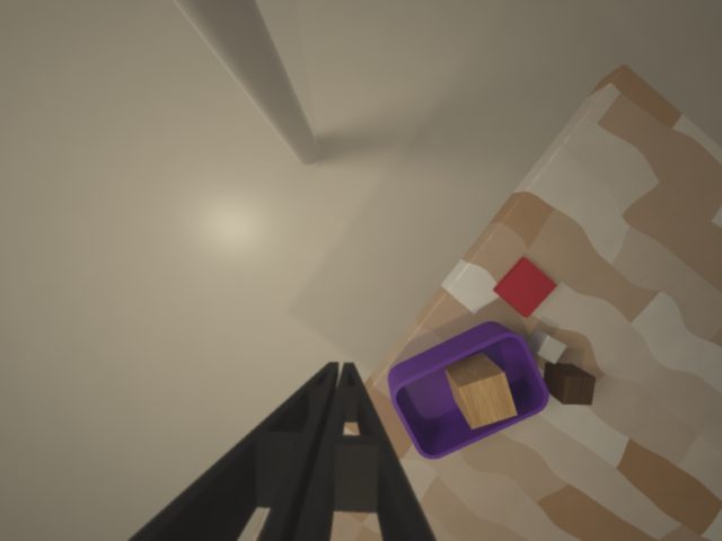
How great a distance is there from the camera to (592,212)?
28.6cm

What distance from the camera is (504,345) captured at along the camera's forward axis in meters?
0.299

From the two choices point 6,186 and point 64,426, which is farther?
point 64,426

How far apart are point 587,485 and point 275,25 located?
4.329 feet

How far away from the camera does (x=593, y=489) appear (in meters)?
0.324

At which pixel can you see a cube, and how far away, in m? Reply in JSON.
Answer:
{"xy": [480, 390], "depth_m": 0.256}

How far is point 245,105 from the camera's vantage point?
883 millimetres

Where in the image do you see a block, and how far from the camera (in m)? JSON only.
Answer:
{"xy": [545, 346], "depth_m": 0.278}

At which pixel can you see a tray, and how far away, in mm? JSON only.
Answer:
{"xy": [438, 397], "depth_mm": 306}

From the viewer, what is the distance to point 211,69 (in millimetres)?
870

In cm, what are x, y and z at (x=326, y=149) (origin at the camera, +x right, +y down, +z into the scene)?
(-11.9, -41.8, 89.9)

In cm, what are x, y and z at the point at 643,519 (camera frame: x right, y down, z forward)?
(35.6, 31.3, 32.9)

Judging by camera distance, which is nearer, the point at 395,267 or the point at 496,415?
the point at 496,415

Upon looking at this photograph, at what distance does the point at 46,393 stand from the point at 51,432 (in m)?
0.159

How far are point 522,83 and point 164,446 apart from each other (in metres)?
1.870

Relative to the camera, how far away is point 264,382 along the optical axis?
995 millimetres

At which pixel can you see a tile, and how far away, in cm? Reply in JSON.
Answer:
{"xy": [525, 287], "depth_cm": 28.8}

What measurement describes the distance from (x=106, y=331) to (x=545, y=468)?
4.403 feet

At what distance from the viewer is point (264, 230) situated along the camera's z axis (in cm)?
93.0

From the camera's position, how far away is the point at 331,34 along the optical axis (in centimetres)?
85.9

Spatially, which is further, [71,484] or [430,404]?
[71,484]
